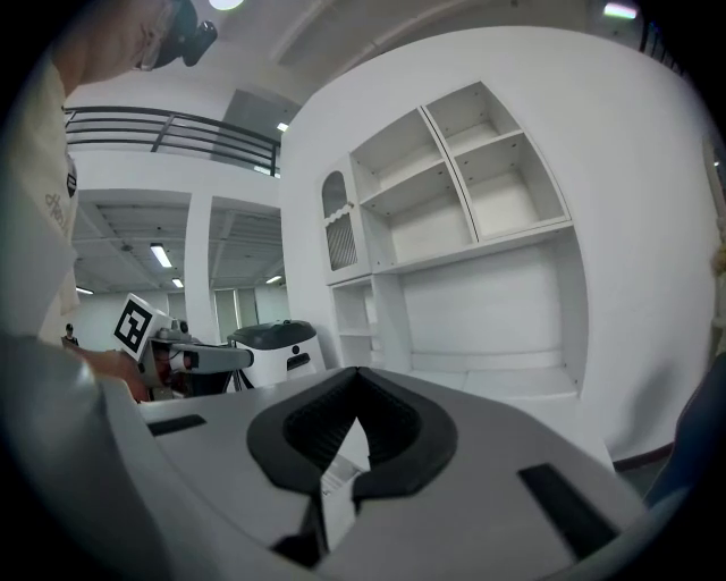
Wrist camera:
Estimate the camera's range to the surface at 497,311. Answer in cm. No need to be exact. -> I'd say 60 centimetres.
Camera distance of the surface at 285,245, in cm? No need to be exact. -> About 177 centimetres from the camera.
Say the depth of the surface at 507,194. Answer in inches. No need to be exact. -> 21 inches, roughly.
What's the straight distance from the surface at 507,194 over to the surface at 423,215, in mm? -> ~391 millimetres
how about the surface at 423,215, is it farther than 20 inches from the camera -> Yes
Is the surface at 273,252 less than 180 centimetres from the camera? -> No
